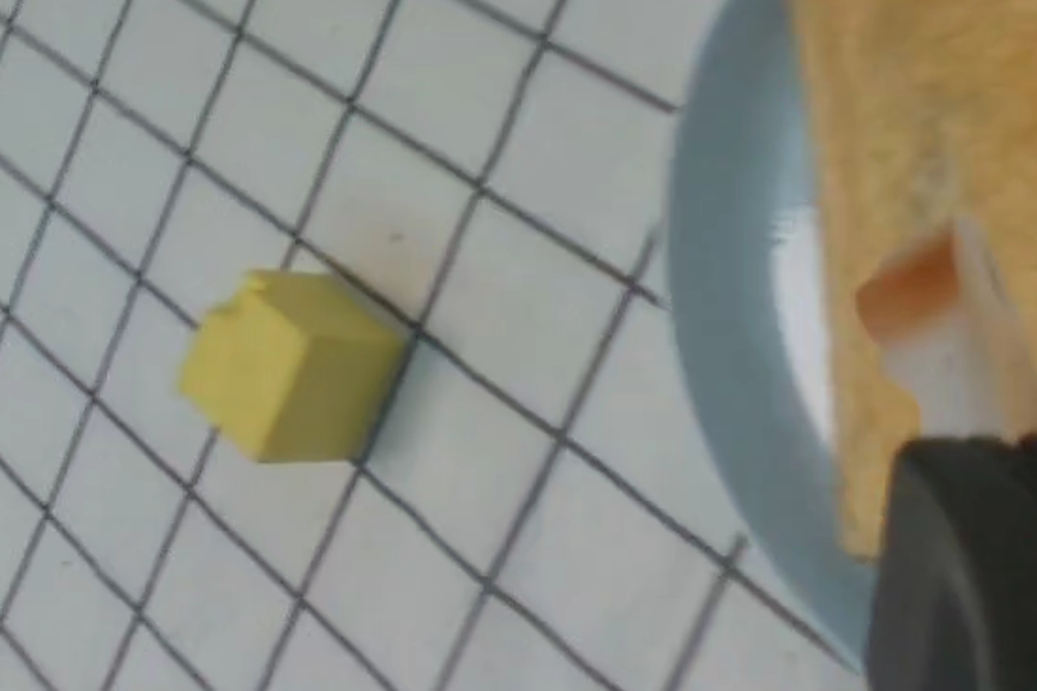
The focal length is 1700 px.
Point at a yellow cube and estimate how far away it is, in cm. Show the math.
Location: (290, 362)
Endpoints: (218, 307), (370, 433)
Size in the image = sqrt((370 - 218)^2 + (433 - 307)^2) = 197 px
Actual size ≈ 5.0 cm
Depth = focal length * actual size / size in the image = 1700 * 5.0 / 197 = 43.1 cm
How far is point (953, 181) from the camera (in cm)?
31.5
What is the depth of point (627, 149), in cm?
38.9
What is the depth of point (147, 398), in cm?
48.9
